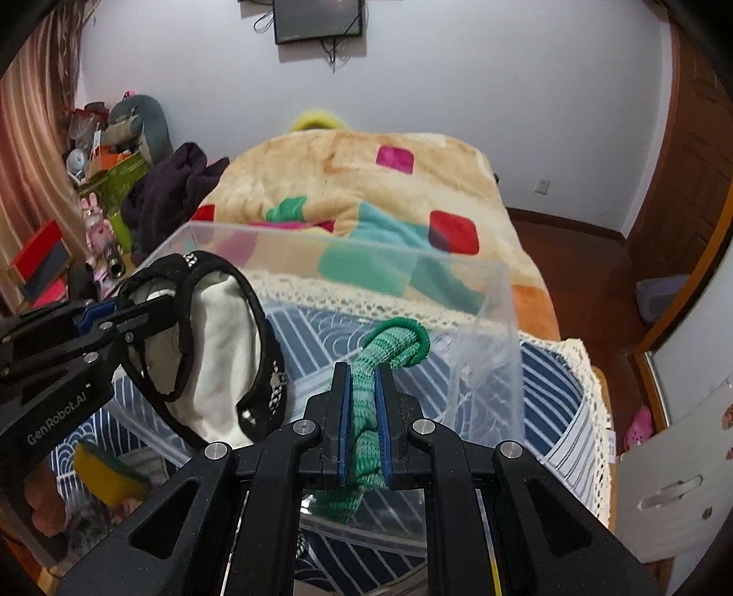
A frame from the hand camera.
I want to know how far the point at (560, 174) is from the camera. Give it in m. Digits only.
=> 1.193
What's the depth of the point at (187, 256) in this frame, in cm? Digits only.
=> 13.9
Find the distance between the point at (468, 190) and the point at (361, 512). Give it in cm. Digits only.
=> 60.9
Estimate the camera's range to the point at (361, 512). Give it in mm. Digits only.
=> 128
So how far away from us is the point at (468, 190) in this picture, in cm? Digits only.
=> 55.1
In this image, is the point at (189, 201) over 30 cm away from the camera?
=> yes
